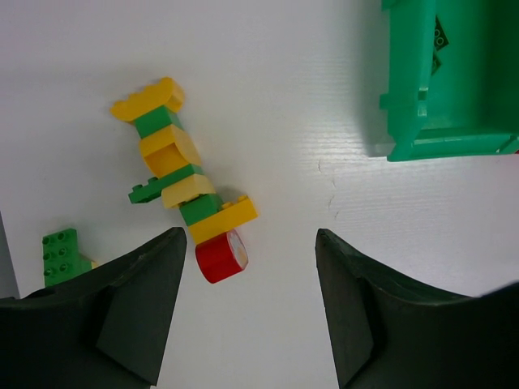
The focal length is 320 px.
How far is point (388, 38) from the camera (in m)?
0.301
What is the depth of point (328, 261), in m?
0.122
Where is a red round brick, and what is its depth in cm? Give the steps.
Position in the image: (222, 257)
Edge pixels: (213, 237), (230, 275)
Apparent span = sqrt((230 - 213)^2 + (275 - 237)^2) = 42 px
True span ≈ 3.6 cm
Distance from the camera = focal length * true span / apparent span = 320 * 3.6 / 42 = 27.4 cm
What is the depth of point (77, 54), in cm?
30.0
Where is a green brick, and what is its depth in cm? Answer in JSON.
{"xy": [204, 206], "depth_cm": 28.9}
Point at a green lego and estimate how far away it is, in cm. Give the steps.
Position in the image: (141, 194)
Edge pixels: (129, 200), (198, 166)
Apparent span = sqrt((198 - 129)^2 + (200 - 166)^2) = 77 px
True span ≈ 6.7 cm
Distance from the camera = focal length * true span / apparent span = 320 * 6.7 / 77 = 27.8 cm
